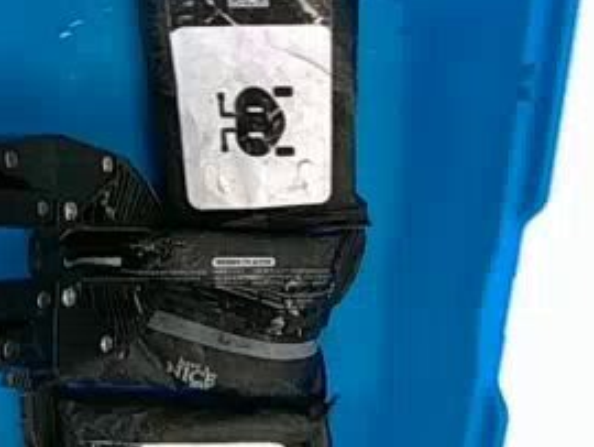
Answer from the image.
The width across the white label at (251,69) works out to 2.3 in.
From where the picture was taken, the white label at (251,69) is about 7.1 in away.
